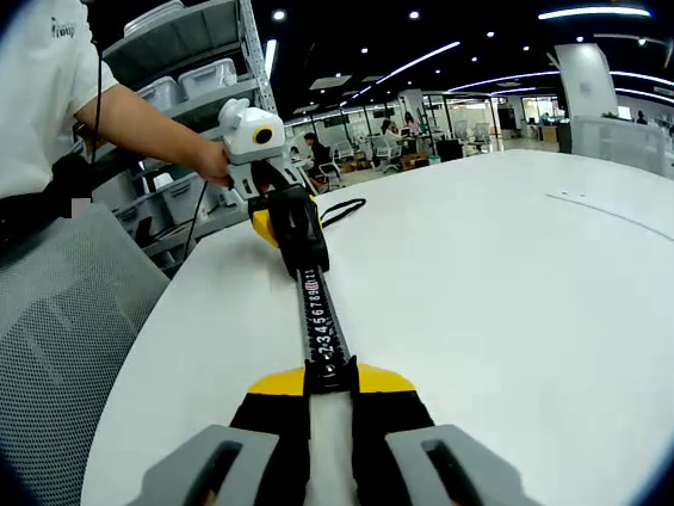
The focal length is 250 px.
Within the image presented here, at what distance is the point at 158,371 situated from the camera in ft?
0.490

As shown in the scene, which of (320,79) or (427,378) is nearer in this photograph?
(427,378)

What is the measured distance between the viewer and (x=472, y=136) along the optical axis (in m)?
4.479

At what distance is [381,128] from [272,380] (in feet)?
19.142

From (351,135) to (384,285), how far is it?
18.644 ft

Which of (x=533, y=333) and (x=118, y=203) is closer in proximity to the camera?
(x=533, y=333)

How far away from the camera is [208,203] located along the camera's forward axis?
1.150 m

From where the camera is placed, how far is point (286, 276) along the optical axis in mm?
258

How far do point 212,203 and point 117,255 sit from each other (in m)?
1.043

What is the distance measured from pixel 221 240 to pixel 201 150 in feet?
0.693

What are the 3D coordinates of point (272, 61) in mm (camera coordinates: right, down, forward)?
(-941, -2825, 2852)

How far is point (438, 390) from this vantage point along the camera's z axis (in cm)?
10.2

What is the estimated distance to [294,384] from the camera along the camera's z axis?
9.0 cm

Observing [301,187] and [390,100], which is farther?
[390,100]

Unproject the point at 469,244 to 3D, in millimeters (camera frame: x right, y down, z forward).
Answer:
(128, -8, 221)

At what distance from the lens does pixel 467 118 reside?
4.787 metres

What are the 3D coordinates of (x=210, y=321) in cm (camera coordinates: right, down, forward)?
(-11.6, 6.4, 20.7)

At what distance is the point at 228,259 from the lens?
1.170ft

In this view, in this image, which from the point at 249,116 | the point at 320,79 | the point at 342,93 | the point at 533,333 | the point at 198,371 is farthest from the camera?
the point at 342,93

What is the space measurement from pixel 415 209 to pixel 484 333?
0.256 meters

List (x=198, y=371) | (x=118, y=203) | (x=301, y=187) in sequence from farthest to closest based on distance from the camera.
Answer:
(x=118, y=203) → (x=301, y=187) → (x=198, y=371)

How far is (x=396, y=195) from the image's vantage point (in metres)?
0.450

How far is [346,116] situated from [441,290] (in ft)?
19.092
